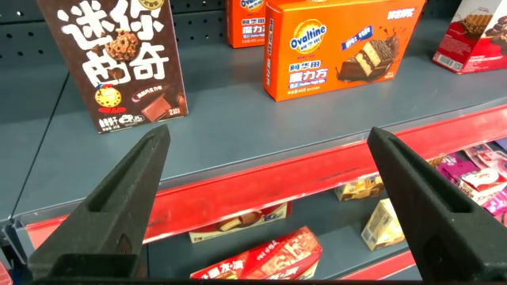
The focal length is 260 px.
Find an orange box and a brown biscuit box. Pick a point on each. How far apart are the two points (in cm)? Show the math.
Orange box: at (337, 43), depth: about 29.2 cm
Brown biscuit box: at (113, 34), depth: about 21.4 cm
Gap in the image plane: about 21.4 cm
Depth gap = 29.2 - 21.4 = 7.8 cm
Straight-line distance = sqrt(gap in the image plane^2 + depth gap^2) = sqrt(21.4^2 + 7.8^2) = 22.8 cm
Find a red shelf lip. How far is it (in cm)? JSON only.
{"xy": [196, 204], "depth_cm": 22.3}
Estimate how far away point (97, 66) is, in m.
0.22
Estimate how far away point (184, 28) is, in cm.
44.6
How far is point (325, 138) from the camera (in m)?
0.26
